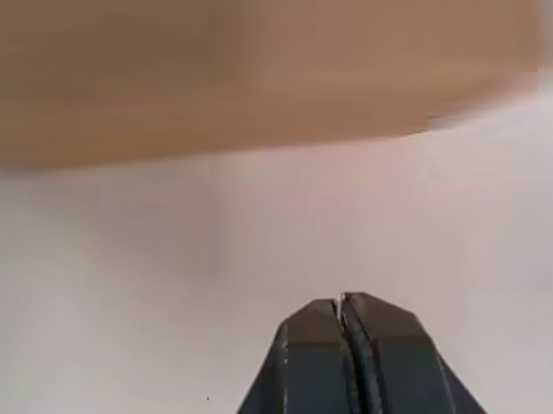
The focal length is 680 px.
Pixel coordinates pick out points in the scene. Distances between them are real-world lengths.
[request] Distance, the spot at pixel (x=334, y=406) to the spot at pixel (x=291, y=363)?
[reply] Estimated: 0.8 centimetres.
[request] Tell me the distance from the camera to the spot at pixel (x=291, y=363).
[reply] Roughly 7.1 centimetres.
[request] does the spot at pixel (x=334, y=406) sit further than 2.7 centimetres away from the lens
[reply] yes
[request] Give the depth of the spot at pixel (x=375, y=411) relative to the camera.
[reply] Approximately 6.4 centimetres.
[request] How far is the spot at pixel (x=391, y=370) away from the spot at pixel (x=302, y=322)?
[reply] Somewhere around 1.6 centimetres.
[request] Checking: how far is the spot at pixel (x=302, y=322) from my camera right now?
[reply] 8.1 centimetres, roughly.
[request] Find the depth of the spot at pixel (x=391, y=370).
[reply] Maybe 6.8 centimetres.
